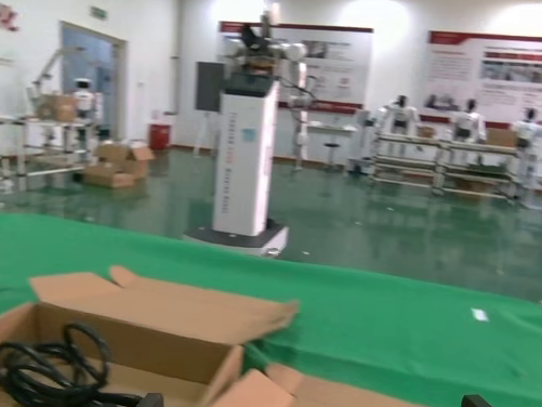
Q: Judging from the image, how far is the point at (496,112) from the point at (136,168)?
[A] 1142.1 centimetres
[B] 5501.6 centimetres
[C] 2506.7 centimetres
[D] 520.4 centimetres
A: D
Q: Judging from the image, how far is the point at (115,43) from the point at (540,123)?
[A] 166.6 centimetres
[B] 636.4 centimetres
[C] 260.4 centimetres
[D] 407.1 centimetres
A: B
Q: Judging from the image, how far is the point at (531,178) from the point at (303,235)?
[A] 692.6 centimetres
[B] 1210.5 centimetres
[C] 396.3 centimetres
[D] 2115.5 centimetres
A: C
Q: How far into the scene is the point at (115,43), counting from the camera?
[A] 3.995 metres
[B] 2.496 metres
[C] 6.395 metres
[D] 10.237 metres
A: C
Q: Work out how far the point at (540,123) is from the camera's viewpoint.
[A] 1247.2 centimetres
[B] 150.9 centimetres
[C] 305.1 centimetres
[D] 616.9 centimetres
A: D
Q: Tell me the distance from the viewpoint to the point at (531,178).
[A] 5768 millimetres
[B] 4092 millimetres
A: A
